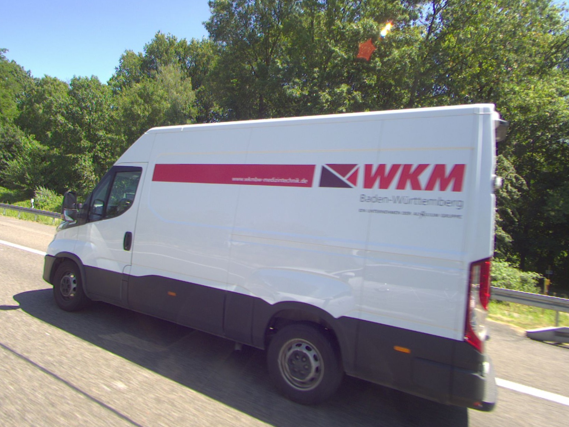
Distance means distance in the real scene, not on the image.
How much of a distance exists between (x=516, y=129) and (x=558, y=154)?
0.31m

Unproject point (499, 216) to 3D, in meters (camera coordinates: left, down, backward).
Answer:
(-1.53, 0.02, -2.73)

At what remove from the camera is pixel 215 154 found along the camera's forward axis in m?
4.00

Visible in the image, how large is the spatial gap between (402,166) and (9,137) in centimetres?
6739

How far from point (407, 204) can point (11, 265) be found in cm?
805

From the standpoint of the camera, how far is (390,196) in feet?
10.1

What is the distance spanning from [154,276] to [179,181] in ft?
3.56

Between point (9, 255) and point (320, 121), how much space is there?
8.87 m

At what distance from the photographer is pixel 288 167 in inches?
141

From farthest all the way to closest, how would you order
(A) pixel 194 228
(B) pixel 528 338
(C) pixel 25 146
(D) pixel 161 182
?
(C) pixel 25 146, (B) pixel 528 338, (D) pixel 161 182, (A) pixel 194 228

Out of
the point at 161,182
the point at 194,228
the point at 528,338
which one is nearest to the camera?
the point at 194,228

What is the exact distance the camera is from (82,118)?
141ft

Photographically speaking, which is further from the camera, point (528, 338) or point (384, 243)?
point (528, 338)

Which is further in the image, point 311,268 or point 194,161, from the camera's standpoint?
point 194,161

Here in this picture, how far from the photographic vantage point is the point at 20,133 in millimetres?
53762

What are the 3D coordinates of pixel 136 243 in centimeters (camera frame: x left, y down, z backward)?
(178, 35, -426)

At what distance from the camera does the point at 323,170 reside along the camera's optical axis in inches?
134

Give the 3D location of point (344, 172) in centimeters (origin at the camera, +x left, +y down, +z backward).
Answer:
(-53, -35, -331)

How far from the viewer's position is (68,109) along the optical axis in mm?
43350

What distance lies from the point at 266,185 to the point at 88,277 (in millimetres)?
2779

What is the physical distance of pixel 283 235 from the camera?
3.44 meters

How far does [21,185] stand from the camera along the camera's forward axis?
133 ft
